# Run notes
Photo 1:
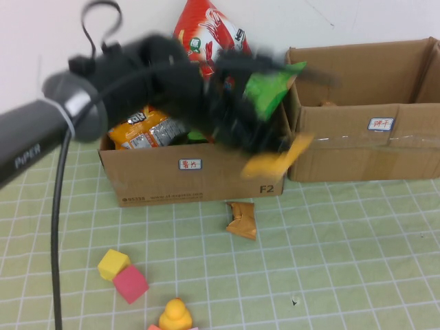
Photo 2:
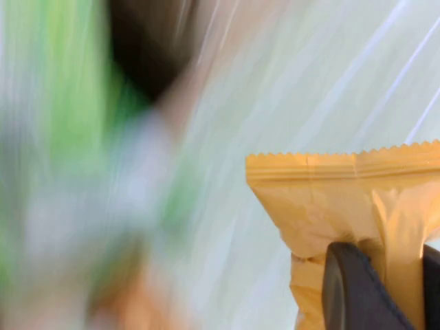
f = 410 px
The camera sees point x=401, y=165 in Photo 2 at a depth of 4.4 in.
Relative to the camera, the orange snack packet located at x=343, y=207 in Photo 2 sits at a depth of 4.5 in.
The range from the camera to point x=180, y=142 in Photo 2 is 14.0 in.
